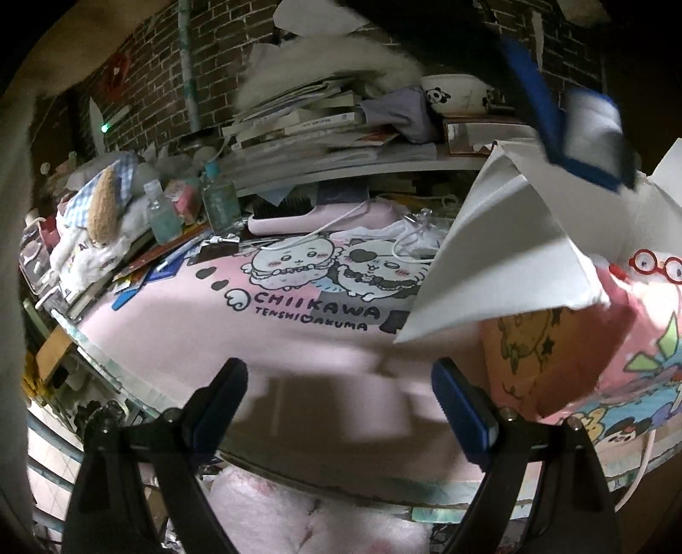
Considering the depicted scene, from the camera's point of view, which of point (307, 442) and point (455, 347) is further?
point (455, 347)

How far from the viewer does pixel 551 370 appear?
0.085m

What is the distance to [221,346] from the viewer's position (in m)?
0.206

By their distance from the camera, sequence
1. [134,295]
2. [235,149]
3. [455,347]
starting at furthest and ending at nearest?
1. [235,149]
2. [134,295]
3. [455,347]

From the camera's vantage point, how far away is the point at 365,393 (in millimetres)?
164

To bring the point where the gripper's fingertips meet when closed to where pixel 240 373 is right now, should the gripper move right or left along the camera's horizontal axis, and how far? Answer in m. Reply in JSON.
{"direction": "left", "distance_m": 0.045}

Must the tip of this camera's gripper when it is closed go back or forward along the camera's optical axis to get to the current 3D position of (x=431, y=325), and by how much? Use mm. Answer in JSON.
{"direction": "back", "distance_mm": 45}

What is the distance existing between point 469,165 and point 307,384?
293 mm

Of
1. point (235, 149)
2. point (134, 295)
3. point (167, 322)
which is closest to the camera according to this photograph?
point (167, 322)

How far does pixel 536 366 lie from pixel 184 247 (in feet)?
1.374

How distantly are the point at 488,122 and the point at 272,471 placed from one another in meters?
0.398

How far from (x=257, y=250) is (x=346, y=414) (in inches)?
9.36

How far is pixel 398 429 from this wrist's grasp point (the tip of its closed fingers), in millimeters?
62

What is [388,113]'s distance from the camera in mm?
308

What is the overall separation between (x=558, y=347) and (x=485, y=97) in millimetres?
340

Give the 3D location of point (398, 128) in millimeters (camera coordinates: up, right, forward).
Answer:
(238, 86, 333)

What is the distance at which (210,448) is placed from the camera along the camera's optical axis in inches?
2.71

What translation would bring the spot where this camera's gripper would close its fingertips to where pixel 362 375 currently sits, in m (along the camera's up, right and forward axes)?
(-0.025, 0.014, 0.046)

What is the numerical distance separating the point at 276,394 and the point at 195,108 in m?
0.818

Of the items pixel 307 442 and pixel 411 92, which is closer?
pixel 307 442

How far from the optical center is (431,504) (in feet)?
0.331

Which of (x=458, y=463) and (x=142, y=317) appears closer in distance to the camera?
(x=458, y=463)

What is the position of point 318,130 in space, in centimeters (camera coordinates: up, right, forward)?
(23.8, -3.4, 34.4)

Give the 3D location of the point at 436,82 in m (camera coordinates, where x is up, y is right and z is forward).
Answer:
(0.275, 0.128, 0.252)

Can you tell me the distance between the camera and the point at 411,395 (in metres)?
0.159

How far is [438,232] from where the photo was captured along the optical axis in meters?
0.295

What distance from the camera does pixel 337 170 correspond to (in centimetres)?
31.5
